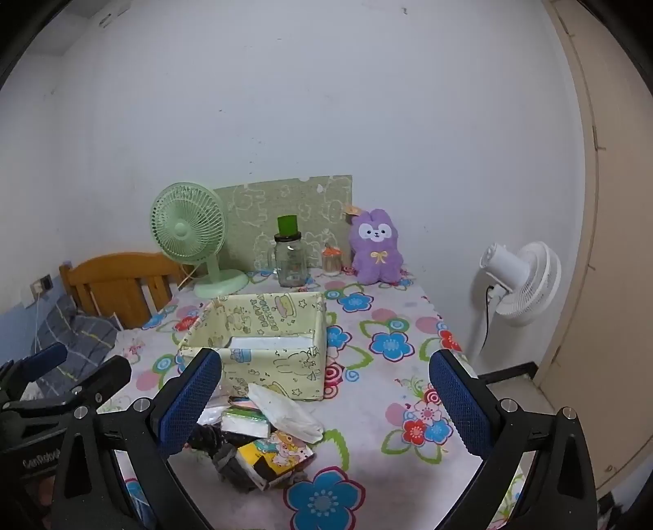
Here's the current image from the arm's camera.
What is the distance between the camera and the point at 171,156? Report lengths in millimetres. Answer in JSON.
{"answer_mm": 666}
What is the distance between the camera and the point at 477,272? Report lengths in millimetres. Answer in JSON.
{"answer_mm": 789}
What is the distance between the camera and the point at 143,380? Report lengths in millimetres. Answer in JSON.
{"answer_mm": 328}
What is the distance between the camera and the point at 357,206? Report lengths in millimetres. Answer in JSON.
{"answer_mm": 730}
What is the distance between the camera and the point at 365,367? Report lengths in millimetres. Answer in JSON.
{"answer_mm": 383}
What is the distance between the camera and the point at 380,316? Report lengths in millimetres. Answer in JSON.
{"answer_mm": 538}
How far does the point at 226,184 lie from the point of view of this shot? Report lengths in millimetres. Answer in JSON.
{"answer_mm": 709}
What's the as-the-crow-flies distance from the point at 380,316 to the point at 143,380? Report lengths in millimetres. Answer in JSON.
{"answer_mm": 492}
